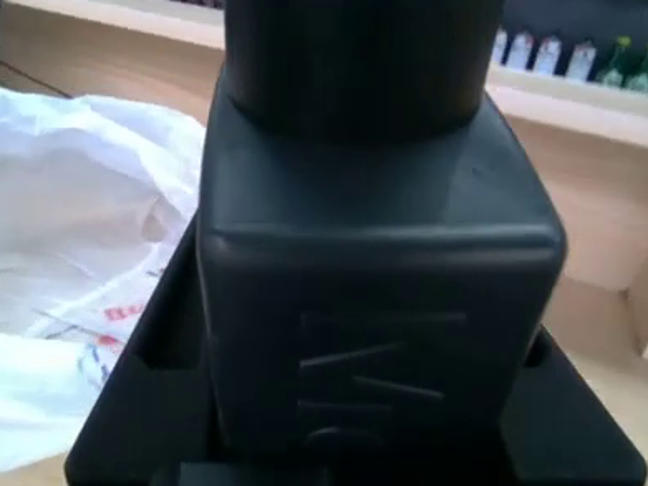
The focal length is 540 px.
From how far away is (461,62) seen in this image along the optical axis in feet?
0.202

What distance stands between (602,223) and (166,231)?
39.4 centimetres

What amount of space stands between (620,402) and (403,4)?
16.16 inches

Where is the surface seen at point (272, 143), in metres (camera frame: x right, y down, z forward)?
(-0.006, -0.012, 0.063)

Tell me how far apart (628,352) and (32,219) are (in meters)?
0.490

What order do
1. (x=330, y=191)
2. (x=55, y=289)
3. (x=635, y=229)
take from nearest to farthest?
1. (x=330, y=191)
2. (x=55, y=289)
3. (x=635, y=229)

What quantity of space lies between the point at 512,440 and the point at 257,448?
3.2cm

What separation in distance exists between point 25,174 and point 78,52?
315 mm

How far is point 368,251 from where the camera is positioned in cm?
5.2

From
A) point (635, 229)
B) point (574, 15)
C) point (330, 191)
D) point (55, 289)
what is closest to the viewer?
point (330, 191)

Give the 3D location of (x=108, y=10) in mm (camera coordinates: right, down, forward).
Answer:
(-211, -227, 509)

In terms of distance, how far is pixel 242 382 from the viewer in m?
0.062

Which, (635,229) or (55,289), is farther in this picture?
(635,229)

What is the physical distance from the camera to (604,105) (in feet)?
1.303

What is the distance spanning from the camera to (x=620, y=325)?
476 millimetres

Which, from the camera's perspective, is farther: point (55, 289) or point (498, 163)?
point (55, 289)

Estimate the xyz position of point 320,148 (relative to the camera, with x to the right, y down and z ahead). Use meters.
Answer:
(-0.001, -0.011, 0.062)

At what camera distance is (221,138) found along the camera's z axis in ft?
0.210

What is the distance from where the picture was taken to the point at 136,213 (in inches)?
18.85

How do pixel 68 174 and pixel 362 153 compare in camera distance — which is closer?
pixel 362 153

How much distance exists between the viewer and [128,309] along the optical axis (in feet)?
1.248

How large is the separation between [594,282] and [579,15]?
152.1 cm

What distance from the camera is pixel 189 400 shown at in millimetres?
72
